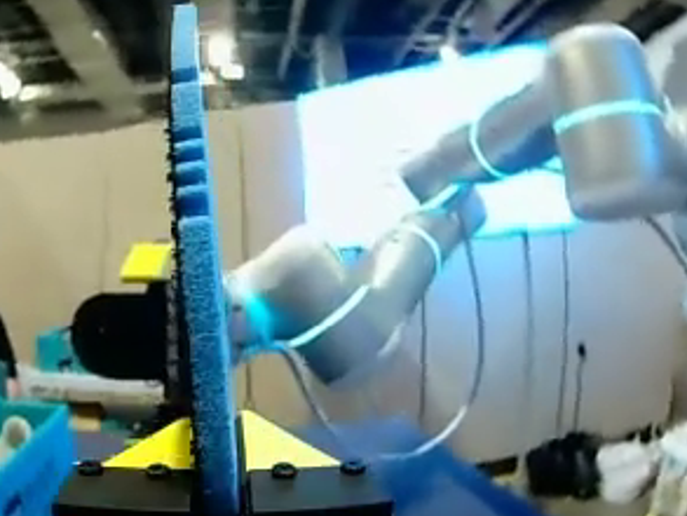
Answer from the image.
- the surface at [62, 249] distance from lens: 2.32 m.
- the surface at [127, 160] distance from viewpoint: 2.34 m.
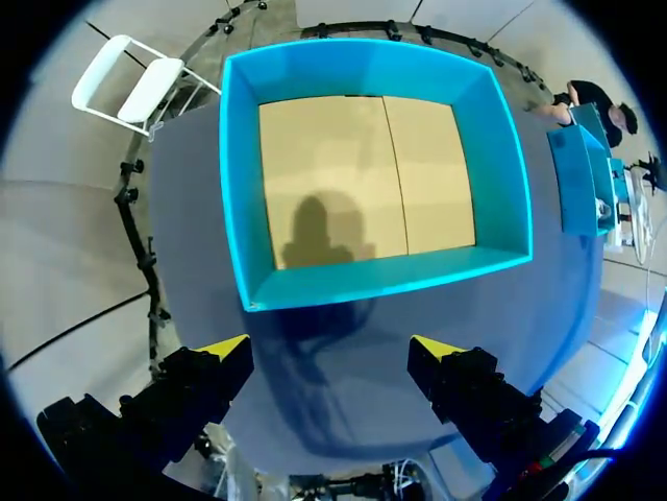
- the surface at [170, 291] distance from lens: 0.34 m.
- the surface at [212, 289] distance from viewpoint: 0.34 m.
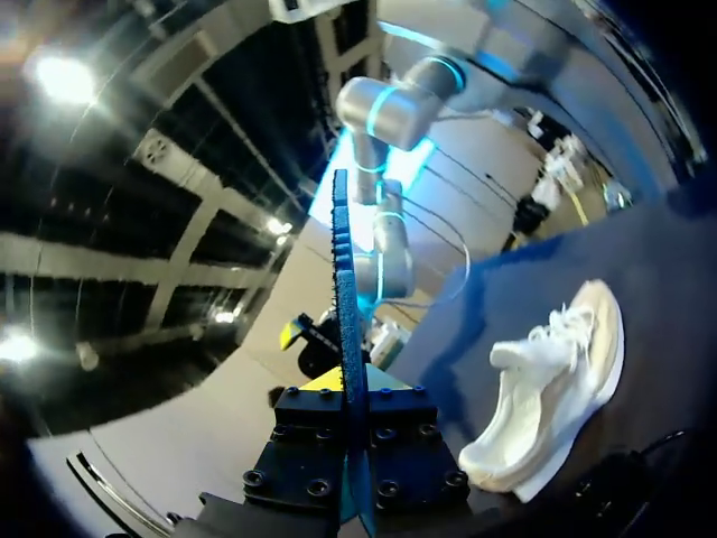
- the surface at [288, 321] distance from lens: 2.57 m.
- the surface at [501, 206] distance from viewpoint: 2.08 m.
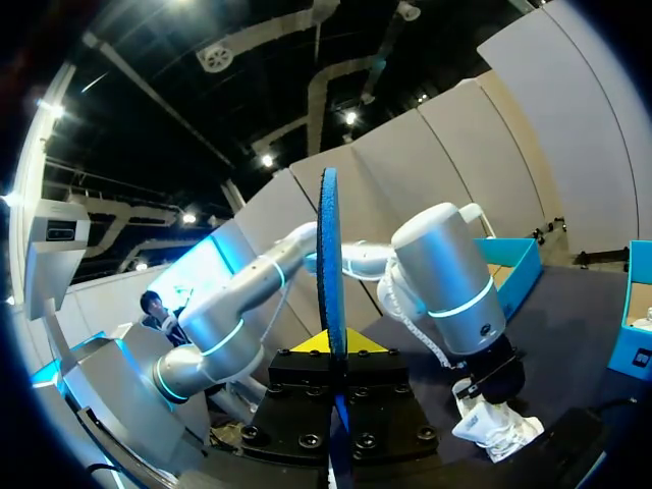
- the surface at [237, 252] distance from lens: 1.95 m.
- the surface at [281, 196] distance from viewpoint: 1.74 m.
